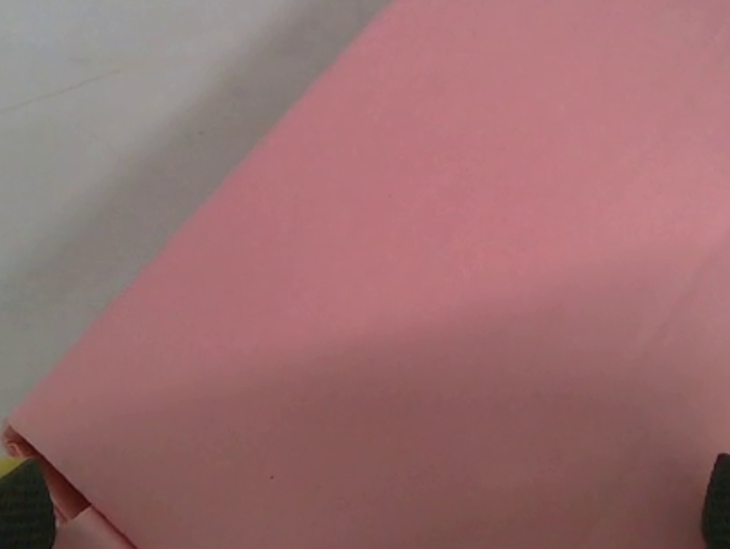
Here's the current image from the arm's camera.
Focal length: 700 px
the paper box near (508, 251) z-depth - 11.0 centimetres.
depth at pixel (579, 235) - 11.0 centimetres.
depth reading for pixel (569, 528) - 10.2 centimetres.
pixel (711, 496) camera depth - 9.5 centimetres.
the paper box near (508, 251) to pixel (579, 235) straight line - 1.2 centimetres.
